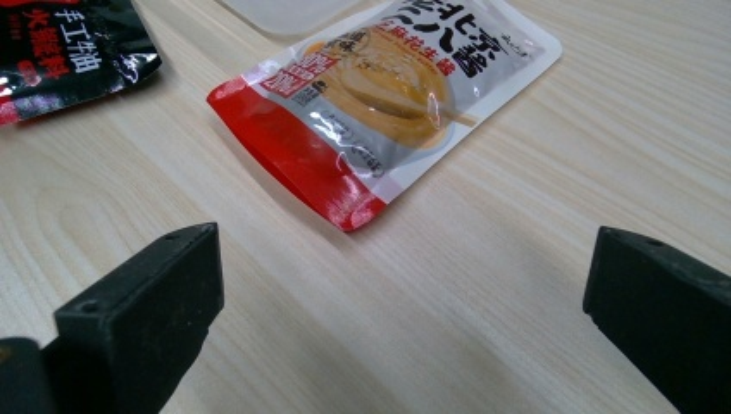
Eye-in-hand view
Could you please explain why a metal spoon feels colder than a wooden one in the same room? Metal conducts heat away from your hand faster than wood does, so it feels colder even at the same temperature.
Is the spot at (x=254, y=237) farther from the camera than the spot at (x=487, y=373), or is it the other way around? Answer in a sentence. Of the spot at (x=254, y=237) and the spot at (x=487, y=373), the one farther from the camera is the spot at (x=254, y=237).
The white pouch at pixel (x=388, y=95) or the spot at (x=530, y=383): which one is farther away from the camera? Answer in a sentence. In terms of distance to the camera, between the white pouch at pixel (x=388, y=95) and the spot at (x=530, y=383) the larger belongs to the white pouch at pixel (x=388, y=95).
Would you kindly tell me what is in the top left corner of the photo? A black and red food packet
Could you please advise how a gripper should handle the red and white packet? Grip it gently by its edges, so the soft packet isn't squeezed hard enough to burst.
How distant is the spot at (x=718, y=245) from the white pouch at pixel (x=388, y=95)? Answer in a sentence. In the real scene, the white pouch at pixel (x=388, y=95) and the spot at (x=718, y=245) are separated by 14.2 centimetres, point to point.
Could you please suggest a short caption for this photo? Sauce packets on a pale wood-grain tabletop
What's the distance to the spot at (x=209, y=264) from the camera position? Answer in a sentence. In this image, the depth of the spot at (x=209, y=264) is roughly 8.3 centimetres.
